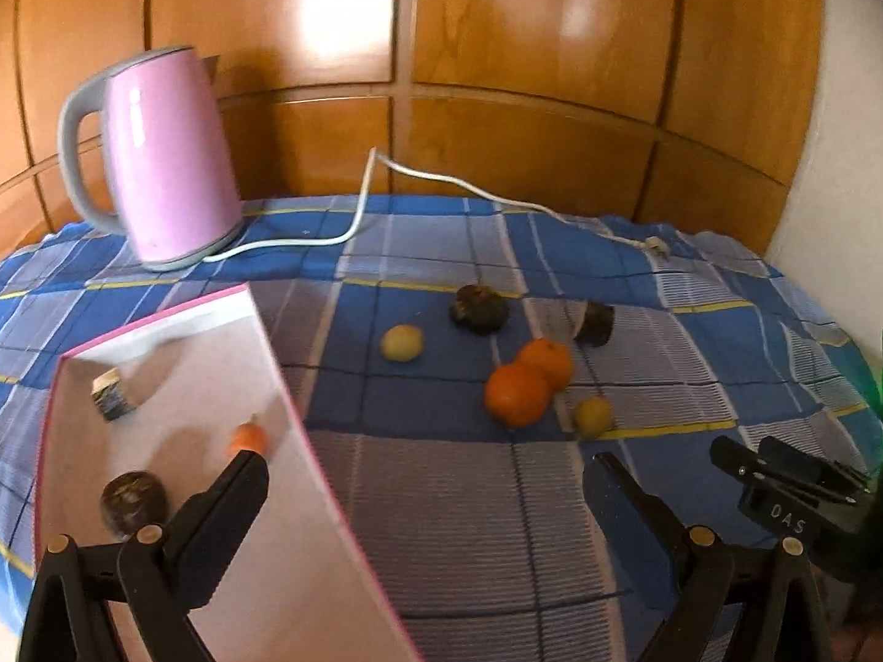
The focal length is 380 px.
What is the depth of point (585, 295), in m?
0.353
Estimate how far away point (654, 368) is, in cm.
28.3
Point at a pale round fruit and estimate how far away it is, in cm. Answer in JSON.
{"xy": [402, 342], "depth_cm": 25.9}
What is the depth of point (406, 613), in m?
0.142
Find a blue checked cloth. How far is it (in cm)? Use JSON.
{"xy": [483, 544], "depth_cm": 17.2}
